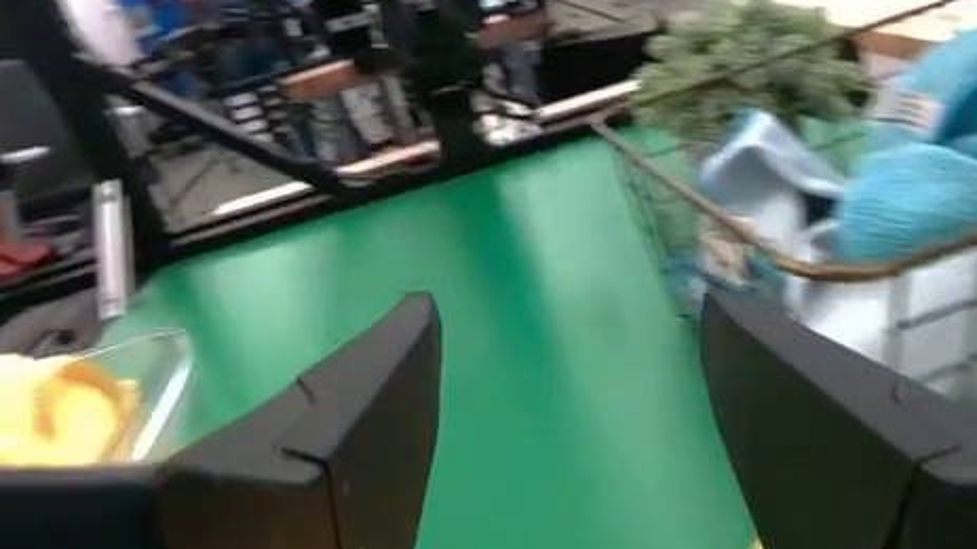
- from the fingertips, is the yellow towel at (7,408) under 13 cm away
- no
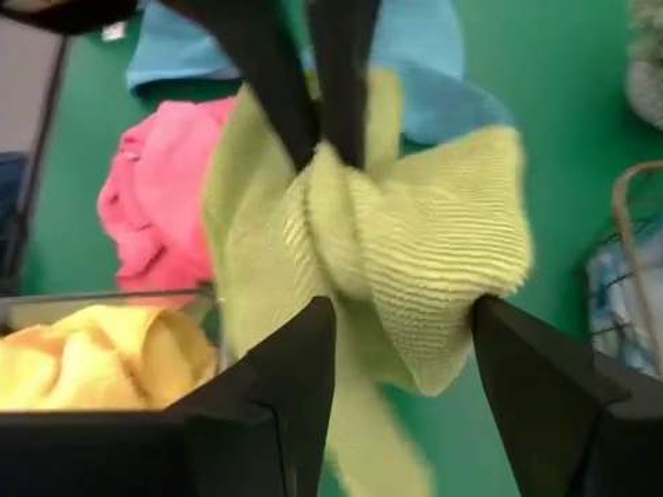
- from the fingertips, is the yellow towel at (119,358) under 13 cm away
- no
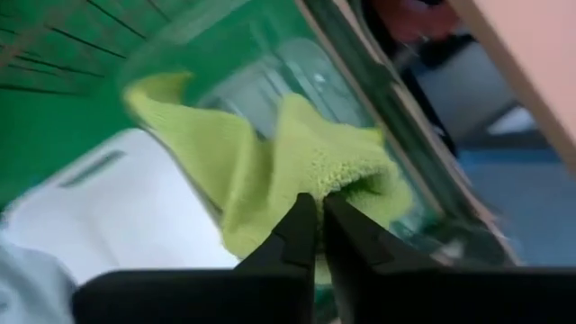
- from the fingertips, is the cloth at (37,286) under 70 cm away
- yes
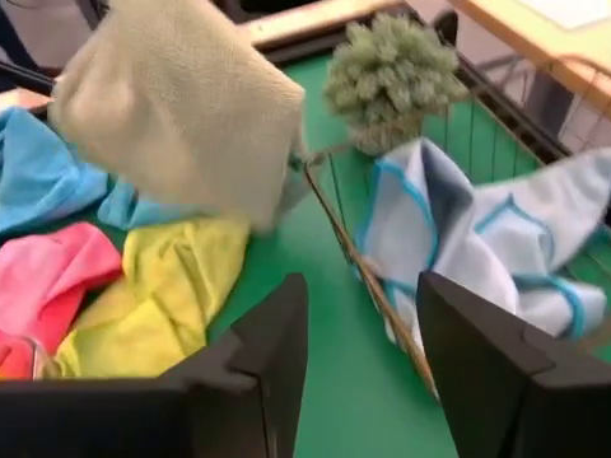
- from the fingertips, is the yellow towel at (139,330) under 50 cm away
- yes
